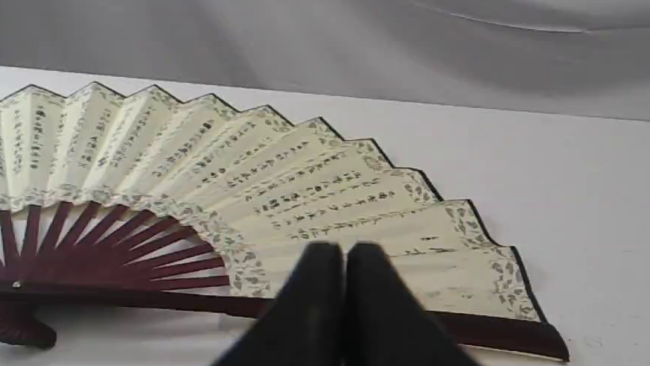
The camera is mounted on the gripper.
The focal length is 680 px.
Tell me how far into the scene the fan at x=158, y=174 sits, measured from the camera.
51.2 cm
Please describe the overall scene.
An open folding fan with cream-coloured leaves and dark reddish-brown ribs lies on a white surface. Grey material is visible behind the surface, and the dark, blurred fingers of a gripper appear at the bottom of the view.
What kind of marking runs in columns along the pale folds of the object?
Dark handwritten-style characters
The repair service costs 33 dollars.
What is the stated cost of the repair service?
33 dollars
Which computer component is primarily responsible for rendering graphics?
The graphics processing unit (GPU)
Quick one: the spot at x=257, y=258 nearer the lens than the spot at x=560, y=212?
yes
How far away from the viewer does the spot at x=51, y=52 sit?
144.3 cm
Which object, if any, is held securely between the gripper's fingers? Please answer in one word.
None
